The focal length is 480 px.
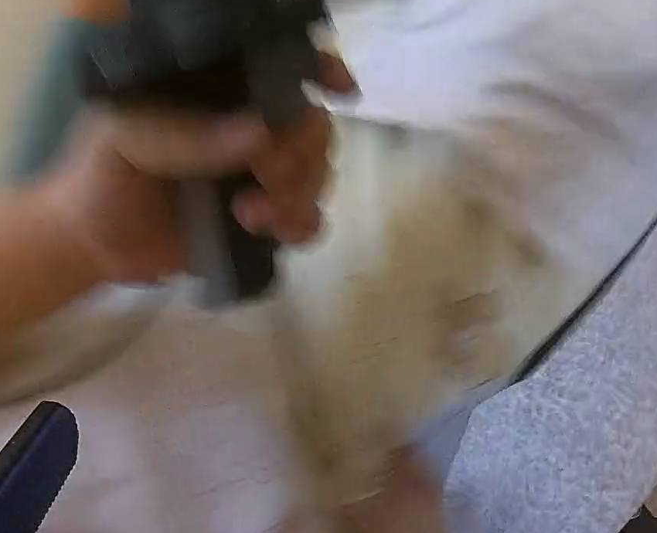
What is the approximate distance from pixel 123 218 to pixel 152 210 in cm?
1.4

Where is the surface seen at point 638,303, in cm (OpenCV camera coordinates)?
(15.3, 1.7, 19.9)

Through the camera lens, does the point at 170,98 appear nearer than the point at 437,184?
Yes

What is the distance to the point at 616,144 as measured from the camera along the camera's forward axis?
214 millimetres

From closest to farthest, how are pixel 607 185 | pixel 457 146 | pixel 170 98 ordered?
pixel 170 98, pixel 607 185, pixel 457 146

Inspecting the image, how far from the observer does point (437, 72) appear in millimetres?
300

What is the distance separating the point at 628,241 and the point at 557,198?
0.155 feet

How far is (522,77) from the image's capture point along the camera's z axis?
0.843 feet

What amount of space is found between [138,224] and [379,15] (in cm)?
26.7

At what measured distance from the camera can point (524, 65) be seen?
0.256m

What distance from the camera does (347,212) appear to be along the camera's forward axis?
34.3 centimetres

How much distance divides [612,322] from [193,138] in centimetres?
20.8

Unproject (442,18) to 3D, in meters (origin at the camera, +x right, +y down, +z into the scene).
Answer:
(0.085, -0.173, 0.301)

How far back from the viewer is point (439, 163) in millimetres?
295

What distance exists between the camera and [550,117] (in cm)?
24.3

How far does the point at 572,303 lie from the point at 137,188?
0.216 meters

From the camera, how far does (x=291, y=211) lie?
193mm

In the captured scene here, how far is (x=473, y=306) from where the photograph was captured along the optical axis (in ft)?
0.955

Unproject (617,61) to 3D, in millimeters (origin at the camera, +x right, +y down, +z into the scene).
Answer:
(162, -110, 211)

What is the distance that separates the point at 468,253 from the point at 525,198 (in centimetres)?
4.9

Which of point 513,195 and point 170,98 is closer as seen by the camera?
point 170,98

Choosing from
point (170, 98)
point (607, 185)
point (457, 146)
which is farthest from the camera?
point (457, 146)

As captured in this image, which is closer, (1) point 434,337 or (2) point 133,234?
(2) point 133,234
